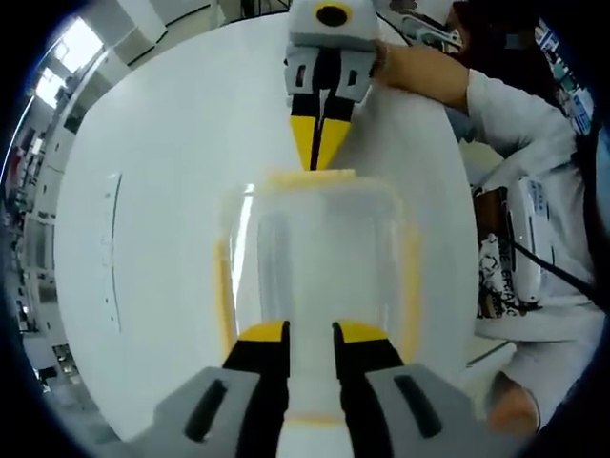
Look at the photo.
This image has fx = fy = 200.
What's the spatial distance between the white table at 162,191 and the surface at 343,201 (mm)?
approx. 243 mm

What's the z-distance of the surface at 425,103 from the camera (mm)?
approx. 222 mm

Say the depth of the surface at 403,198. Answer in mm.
approx. 205 mm

